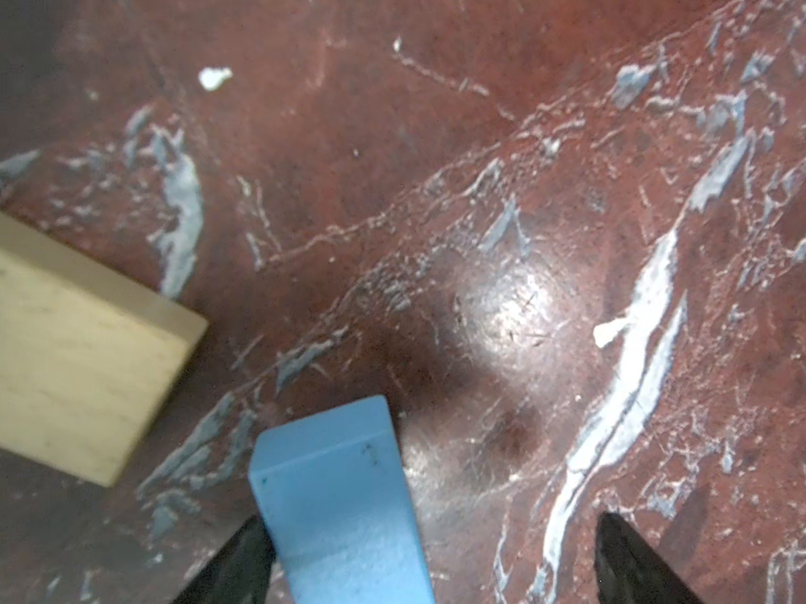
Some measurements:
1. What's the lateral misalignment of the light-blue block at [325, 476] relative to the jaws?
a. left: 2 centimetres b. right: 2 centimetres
a. left: 2 centimetres
